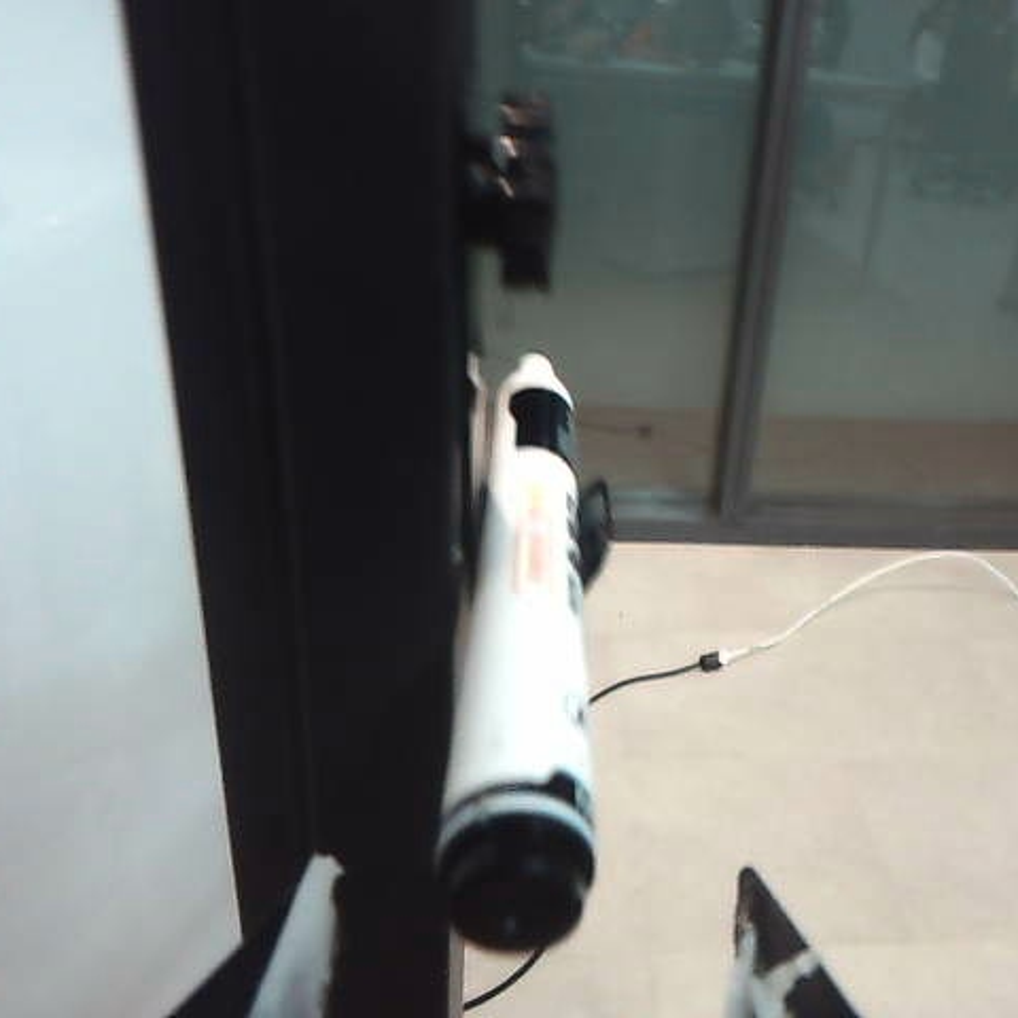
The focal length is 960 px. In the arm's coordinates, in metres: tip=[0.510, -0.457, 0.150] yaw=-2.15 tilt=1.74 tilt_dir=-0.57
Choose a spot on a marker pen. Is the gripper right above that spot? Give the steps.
Marker pen: at (518, 658)
Where the gripper would land: (539, 881)
Offset right in the image ≈ -0.005 m
Offset up in the image ≈ 0.019 m
Image right, in the arm's axes = (cos(yaw), sin(yaw)) = (cos(-2.15), sin(-2.15)) = (-0.547, -0.837)
Image up, in the arm's axes = (-sin(yaw), cos(yaw)) = (0.837, -0.547)
Move = offset right × image right + offset up × image up = -0.005 × (-0.547, -0.837) + 0.019 × (0.837, -0.547) = (0.019, -0.006) m
New position = tip + move = (0.510, -0.457) + (0.019, -0.006) = (0.529, -0.463) m
Distance to move = √(0.019² + (-0.006)²) = 0.01992 m
Lined up (within 0.02 m)? 0.01992 < 0.02, so yes
